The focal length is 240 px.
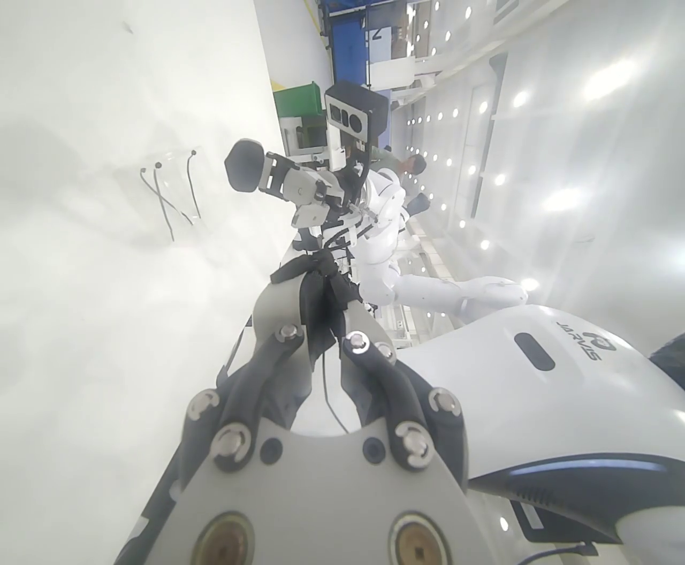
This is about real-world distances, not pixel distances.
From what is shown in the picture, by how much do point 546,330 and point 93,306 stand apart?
21.97 inches

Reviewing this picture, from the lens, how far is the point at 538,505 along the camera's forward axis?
1.064 feet

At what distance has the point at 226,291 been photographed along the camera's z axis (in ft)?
1.333

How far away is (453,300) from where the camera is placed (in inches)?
22.05

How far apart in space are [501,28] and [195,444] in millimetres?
6631

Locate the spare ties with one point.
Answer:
[168, 201]

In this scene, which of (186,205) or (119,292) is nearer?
(119,292)

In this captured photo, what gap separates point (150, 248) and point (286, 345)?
26.5cm

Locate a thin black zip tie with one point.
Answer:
[325,383]

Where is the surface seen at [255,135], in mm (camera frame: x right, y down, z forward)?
(-169, -332, 544)

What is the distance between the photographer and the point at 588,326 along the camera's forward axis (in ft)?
1.178

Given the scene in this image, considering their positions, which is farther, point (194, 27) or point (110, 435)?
point (194, 27)

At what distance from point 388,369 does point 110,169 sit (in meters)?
0.309

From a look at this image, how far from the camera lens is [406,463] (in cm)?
5.4

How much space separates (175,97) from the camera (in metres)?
0.318

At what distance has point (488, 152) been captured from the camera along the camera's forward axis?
488.5cm

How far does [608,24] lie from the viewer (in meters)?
3.130

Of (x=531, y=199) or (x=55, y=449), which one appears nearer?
(x=55, y=449)

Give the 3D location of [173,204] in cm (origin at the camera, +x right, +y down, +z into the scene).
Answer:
(-19.9, -9.8, 30.5)
